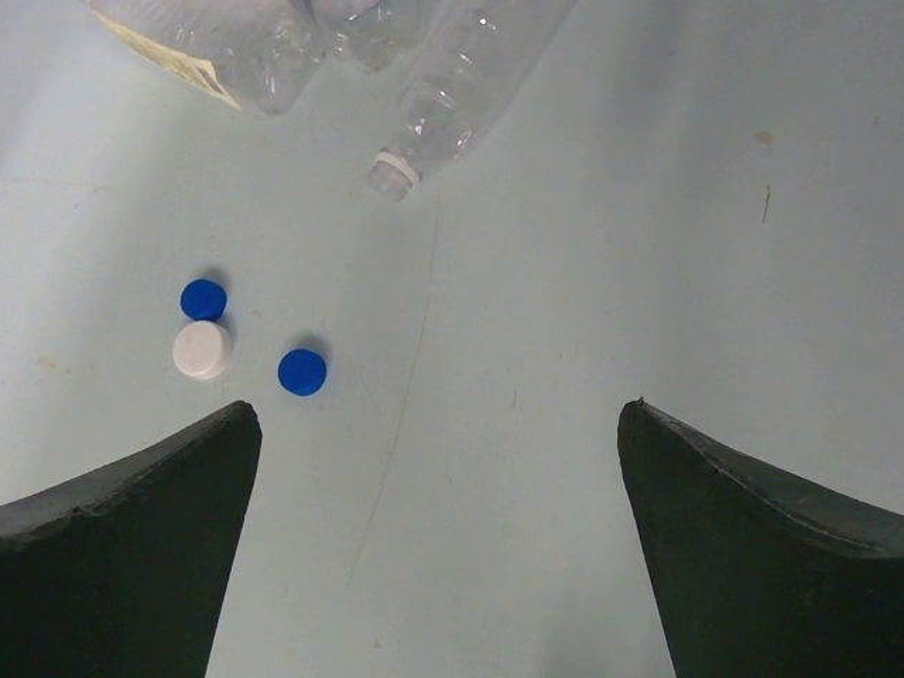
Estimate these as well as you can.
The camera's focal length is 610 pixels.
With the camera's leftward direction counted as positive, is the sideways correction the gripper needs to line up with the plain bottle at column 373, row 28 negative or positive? Positive.
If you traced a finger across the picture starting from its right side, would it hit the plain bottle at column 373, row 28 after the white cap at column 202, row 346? No.
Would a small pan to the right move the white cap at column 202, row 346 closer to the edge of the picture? Yes.
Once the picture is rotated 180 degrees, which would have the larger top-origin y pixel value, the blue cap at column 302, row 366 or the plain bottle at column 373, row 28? The plain bottle.
